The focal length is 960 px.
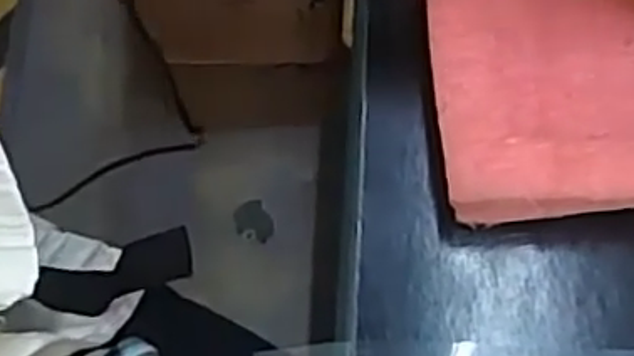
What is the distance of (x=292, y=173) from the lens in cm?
110.3

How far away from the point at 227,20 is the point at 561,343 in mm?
614

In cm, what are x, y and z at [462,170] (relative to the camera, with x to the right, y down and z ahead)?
(4.2, -0.2, 27.6)

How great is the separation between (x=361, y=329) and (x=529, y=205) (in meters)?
0.064

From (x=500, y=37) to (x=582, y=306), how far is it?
0.286 feet

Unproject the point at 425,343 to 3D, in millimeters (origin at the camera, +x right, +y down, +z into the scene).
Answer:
(33, 50, 286)

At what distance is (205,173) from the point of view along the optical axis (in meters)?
1.100

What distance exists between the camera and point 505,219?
0.952 ft

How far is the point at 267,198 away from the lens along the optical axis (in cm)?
109.8

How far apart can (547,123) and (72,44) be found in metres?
0.951

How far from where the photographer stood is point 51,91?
1.154 m

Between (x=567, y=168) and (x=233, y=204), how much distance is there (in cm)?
83.6

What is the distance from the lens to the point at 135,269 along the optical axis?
0.429 meters

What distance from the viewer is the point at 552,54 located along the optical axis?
0.296 meters

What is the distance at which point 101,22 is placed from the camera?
114.3 cm

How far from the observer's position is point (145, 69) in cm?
110.6

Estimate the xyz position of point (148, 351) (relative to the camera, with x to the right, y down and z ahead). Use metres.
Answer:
(-0.068, 0.071, 0.395)
